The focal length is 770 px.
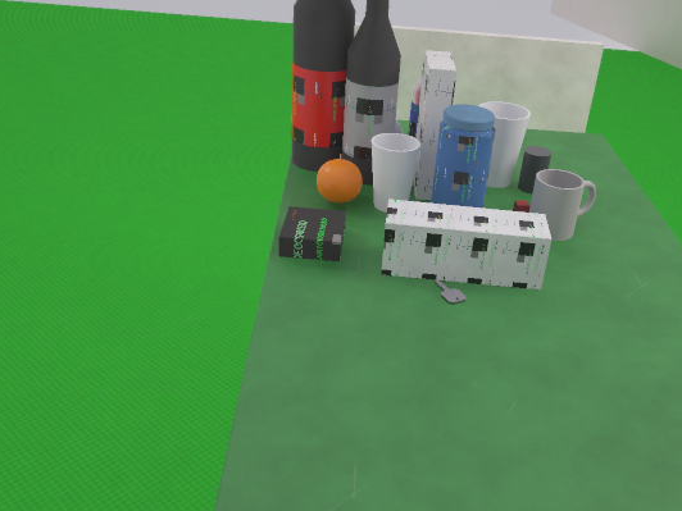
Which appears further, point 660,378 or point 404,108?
point 404,108

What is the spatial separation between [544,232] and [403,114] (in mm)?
714

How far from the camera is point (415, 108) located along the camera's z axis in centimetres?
117.3

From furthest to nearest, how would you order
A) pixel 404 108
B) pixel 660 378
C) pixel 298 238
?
1. pixel 404 108
2. pixel 298 238
3. pixel 660 378

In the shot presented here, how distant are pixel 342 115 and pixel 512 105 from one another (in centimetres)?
26.0

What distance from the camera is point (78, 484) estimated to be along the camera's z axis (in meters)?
1.71

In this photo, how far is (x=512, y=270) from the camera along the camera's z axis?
0.91 metres

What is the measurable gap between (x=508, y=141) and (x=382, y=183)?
21.4cm

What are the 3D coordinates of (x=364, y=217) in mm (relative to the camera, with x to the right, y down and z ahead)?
(33, -53, 1061)

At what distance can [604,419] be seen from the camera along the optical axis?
714mm

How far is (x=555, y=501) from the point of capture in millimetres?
623

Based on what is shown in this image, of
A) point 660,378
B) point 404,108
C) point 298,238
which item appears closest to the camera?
point 660,378

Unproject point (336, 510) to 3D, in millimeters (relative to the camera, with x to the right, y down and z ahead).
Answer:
(-4, 204, 609)

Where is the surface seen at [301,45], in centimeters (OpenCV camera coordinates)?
(-5.4, -29.7, 110.1)

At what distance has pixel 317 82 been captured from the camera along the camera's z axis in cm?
111.6

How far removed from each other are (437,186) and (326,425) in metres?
0.45

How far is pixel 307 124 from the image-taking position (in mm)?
1152

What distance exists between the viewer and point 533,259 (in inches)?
35.20

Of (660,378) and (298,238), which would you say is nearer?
(660,378)

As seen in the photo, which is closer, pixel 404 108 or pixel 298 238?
pixel 298 238

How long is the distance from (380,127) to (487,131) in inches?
7.14

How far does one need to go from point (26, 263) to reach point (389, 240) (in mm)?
1907

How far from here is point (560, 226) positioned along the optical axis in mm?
1016
